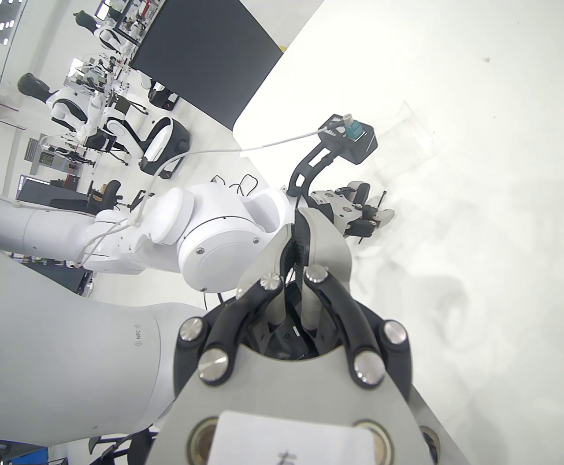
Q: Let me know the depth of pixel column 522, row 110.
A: That's 27cm.
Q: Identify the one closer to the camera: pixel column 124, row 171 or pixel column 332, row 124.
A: pixel column 332, row 124
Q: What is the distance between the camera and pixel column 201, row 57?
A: It's roughly 126cm from the lens.
